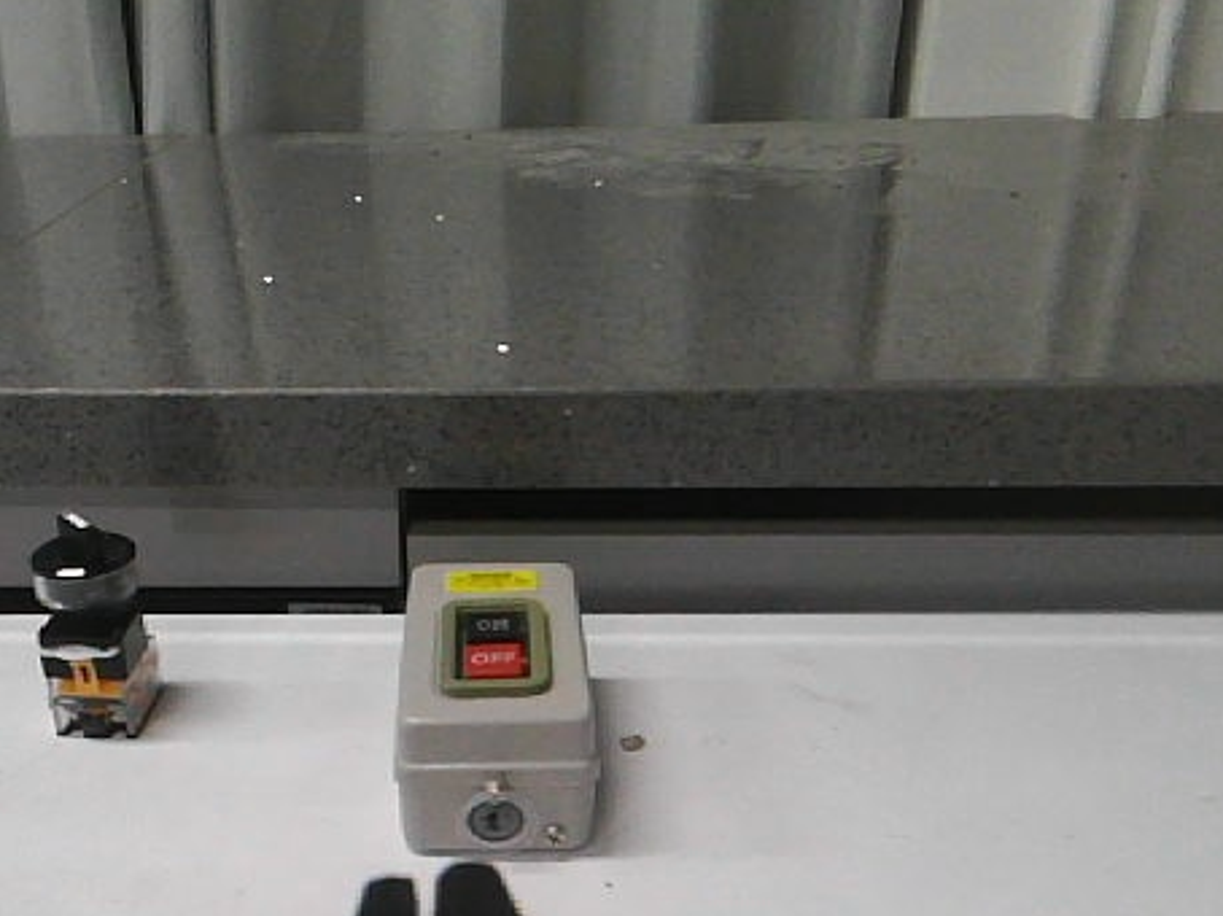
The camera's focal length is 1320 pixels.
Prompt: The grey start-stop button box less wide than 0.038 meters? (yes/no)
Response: No

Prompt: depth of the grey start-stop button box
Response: 0.376 meters

